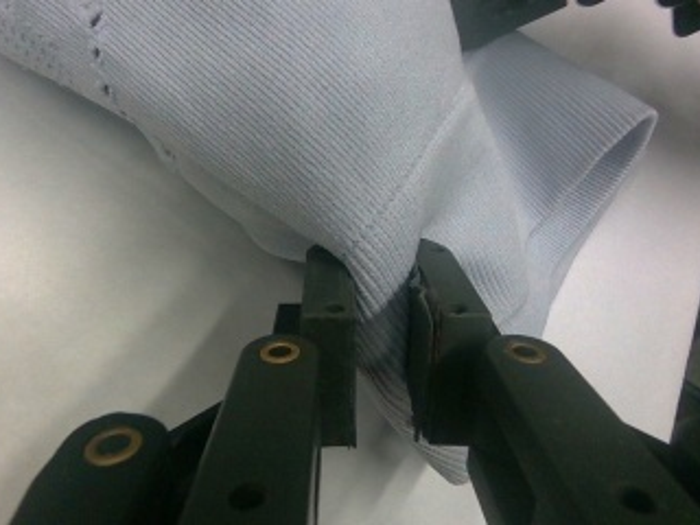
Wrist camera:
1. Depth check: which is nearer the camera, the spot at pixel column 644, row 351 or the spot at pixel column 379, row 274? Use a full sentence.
Measured from the camera, the closer of the spot at pixel column 644, row 351 and the spot at pixel column 379, row 274 is the spot at pixel column 379, row 274.
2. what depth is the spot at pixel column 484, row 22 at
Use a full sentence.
Along the camera's viewing axis, the spot at pixel column 484, row 22 is 0.157 m out.
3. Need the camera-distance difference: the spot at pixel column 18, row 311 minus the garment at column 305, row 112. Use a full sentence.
Behind the garment at column 305, row 112, at a greater camera distance, sits the spot at pixel column 18, row 311, by 0.034 m.
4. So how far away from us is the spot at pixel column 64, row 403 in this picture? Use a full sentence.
The z-distance from the camera to the spot at pixel column 64, row 403 is 0.116 m.
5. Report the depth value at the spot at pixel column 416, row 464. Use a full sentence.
Looking through the camera, the spot at pixel column 416, row 464 is about 0.130 m away.
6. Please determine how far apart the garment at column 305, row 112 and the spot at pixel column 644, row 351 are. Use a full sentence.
The actual distance between the garment at column 305, row 112 and the spot at pixel column 644, row 351 is close to 0.142 m.
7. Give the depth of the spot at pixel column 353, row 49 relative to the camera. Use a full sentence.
The camera sees the spot at pixel column 353, row 49 at a depth of 0.090 m.
